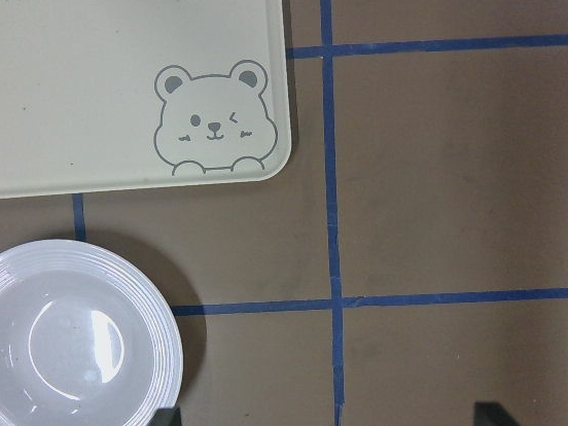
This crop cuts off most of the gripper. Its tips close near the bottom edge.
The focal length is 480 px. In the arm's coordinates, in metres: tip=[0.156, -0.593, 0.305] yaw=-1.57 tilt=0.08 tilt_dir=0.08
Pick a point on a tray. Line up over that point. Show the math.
Tray: at (112, 90)
Where the gripper would land: (304, 291)
Error right in the image ≈ -0.175 m
Error up in the image ≈ 0.195 m
Image right, in the arm's axes = (cos(yaw), sin(yaw)) = (cos(-1.57), sin(-1.57)) = (0.001, -1.000)
Image up, in the arm's axes = (-sin(yaw), cos(yaw)) = (1.000, 0.001)
Move = error right * image right + error up * image up = -0.175 * (0.001, -1.000) + 0.195 * (1.000, 0.001) = (0.195, 0.175) m
Target = tip + move = (0.156, -0.593) + (0.195, 0.175) = (0.351, -0.418) m
Distance to move = sqrt(0.195^2 + 0.175^2) = 0.262 m
Lined up before moving (within 0.02 m)? 0.262 >= 0.02, so no
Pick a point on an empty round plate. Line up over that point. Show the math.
Empty round plate: at (60, 356)
Where the gripper would land: (304, 291)
Error right in the image ≈ -0.243 m
Error up in the image ≈ -0.059 m
Image right, in the arm's axes = (cos(yaw), sin(yaw)) = (cos(-1.57), sin(-1.57)) = (0.001, -1.000)
Image up, in the arm's axes = (-sin(yaw), cos(yaw)) = (1.000, 0.001)
Move = error right * image right + error up * image up = -0.243 * (0.001, -1.000) + (-0.059) * (1.000, 0.001) = (-0.059, 0.243) m
Target = tip + move = (0.156, -0.593) + (-0.059, 0.243) = (0.097, -0.350) m
Distance to move = sqrt((-0.059)^2 + 0.243^2) = 0.250 m
Lined up before moving (within 0.02 m)? 0.250 >= 0.02, so no
